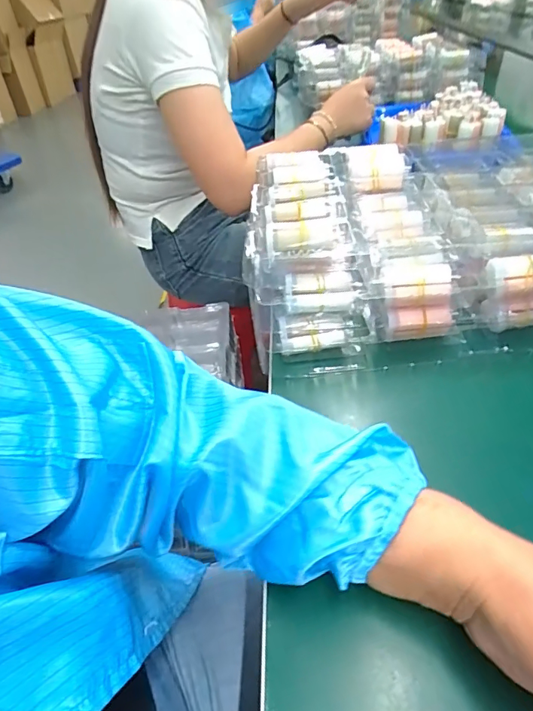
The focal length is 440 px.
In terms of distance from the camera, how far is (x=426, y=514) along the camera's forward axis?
0.228 meters

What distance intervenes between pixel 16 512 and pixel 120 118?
724 millimetres

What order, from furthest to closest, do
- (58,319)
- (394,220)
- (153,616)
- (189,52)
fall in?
(189,52) → (394,220) → (153,616) → (58,319)

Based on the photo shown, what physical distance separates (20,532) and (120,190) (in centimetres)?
78.0

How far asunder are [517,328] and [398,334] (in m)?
0.114

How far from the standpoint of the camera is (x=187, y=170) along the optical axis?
826mm

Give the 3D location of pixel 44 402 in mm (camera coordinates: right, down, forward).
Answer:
(-107, 23, 213)

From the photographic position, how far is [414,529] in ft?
0.740

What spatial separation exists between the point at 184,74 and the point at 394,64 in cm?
59.7

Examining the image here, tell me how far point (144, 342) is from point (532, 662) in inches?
9.43

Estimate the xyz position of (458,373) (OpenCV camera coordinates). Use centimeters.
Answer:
(18.0, 1.7, 41.5)

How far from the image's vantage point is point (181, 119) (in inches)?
28.53

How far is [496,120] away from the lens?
716mm

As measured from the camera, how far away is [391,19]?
59.29 inches

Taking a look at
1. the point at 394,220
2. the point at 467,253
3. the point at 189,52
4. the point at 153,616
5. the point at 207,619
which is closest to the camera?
the point at 153,616

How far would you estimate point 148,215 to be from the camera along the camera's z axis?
34.47 inches

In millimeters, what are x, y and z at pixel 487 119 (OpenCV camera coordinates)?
(358, -383, 717)

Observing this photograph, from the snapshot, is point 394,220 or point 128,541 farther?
point 394,220

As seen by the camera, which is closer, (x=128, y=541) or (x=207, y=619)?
(x=128, y=541)

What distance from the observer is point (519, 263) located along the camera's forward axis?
1.278ft

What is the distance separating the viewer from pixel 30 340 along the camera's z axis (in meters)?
0.209

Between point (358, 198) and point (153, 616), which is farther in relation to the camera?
point (358, 198)

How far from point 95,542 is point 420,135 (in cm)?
72.7
